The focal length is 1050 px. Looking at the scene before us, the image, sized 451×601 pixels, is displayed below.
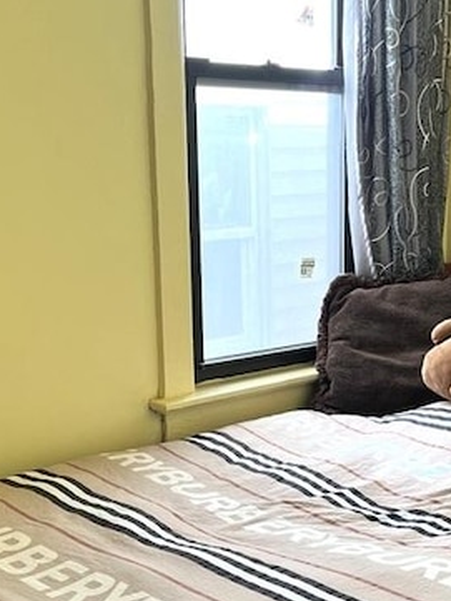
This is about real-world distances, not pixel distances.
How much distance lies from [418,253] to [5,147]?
1239 mm

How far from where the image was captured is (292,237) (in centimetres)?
298

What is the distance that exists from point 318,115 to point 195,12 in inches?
19.8

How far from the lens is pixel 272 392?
2.84 m

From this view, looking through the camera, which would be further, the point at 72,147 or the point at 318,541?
the point at 72,147

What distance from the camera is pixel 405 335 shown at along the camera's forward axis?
110 inches

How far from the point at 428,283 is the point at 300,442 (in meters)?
0.70

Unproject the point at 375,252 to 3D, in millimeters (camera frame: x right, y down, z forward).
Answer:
(421, -134, 2924)

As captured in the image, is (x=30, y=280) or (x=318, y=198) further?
(x=318, y=198)

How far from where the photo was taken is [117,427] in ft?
8.35

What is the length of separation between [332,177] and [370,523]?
4.44 feet

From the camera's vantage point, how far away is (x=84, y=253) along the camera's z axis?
95.9 inches

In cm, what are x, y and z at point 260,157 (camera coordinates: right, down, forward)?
(10, -39, 288)

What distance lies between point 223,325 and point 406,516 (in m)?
1.00

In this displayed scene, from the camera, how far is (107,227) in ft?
8.11

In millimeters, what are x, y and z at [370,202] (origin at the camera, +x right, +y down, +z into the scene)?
(404, -272, 2909)

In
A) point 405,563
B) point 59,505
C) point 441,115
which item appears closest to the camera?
point 405,563

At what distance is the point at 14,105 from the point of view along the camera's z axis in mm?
2289

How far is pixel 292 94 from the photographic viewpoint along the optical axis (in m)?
2.92

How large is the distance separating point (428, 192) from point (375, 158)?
20cm

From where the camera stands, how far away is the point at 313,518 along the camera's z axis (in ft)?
6.51

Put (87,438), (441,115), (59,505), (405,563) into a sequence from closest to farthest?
(405,563) → (59,505) → (87,438) → (441,115)
